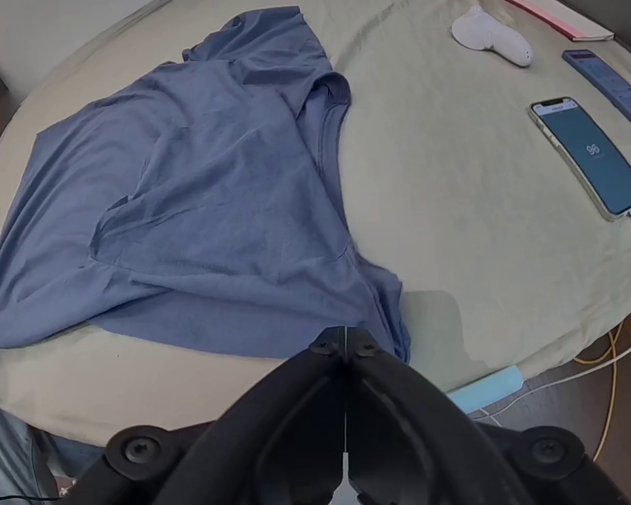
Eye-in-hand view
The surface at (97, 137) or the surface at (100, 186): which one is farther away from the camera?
the surface at (97, 137)
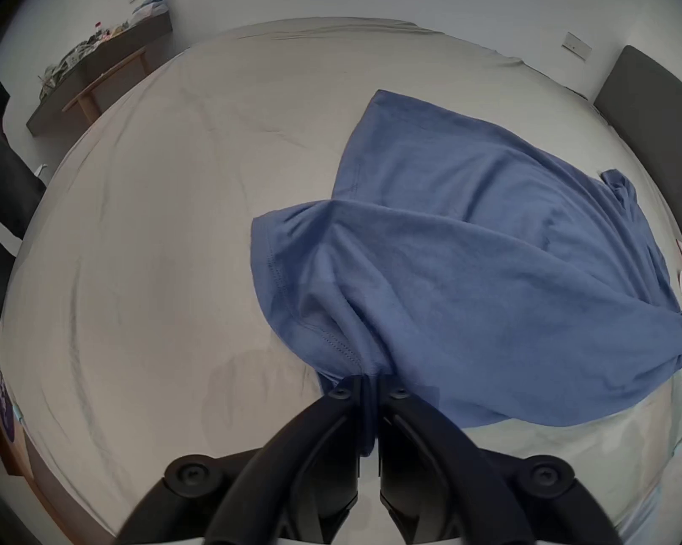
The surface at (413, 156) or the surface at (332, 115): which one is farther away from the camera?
the surface at (332, 115)
